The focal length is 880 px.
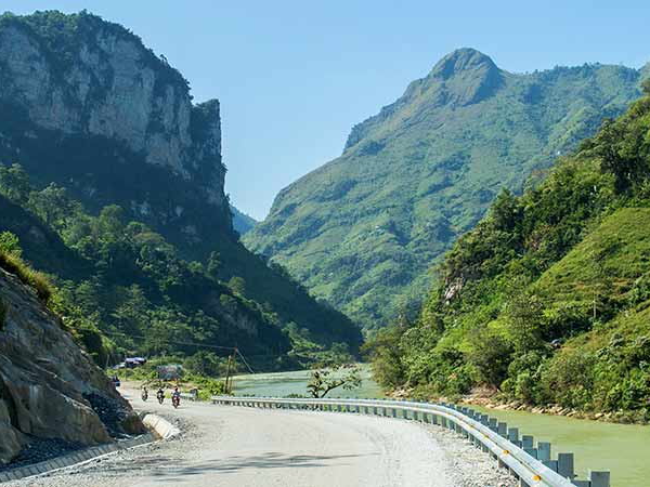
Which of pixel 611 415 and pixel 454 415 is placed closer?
pixel 454 415

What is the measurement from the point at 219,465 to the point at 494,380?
5615 cm

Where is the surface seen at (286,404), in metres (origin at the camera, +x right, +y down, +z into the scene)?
(-2.10, 8.83, 48.56)

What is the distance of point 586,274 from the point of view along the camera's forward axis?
3077 inches

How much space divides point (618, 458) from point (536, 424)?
18190 mm

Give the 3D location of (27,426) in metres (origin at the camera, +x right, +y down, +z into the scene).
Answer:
(-5.86, 3.62, 17.58)

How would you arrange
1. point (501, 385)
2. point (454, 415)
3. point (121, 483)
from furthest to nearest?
point (501, 385) > point (454, 415) > point (121, 483)

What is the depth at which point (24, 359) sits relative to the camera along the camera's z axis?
20.5 metres

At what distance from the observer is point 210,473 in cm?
1469

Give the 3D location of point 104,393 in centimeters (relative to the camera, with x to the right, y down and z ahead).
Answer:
(-692, 471, 2792)

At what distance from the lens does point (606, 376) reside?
5509 cm

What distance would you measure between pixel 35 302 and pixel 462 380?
50250 mm

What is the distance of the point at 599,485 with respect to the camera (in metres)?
9.32

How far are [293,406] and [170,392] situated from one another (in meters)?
32.7

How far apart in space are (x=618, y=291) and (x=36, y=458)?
203 ft

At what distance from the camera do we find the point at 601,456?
31.7m

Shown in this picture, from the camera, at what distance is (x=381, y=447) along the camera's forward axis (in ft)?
65.1

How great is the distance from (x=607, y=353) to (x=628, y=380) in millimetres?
5559

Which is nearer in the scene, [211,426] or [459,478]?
[459,478]

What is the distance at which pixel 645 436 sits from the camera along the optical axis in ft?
133

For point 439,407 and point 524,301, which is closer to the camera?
point 439,407

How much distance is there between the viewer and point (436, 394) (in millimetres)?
75294

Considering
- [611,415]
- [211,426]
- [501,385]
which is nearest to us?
[211,426]
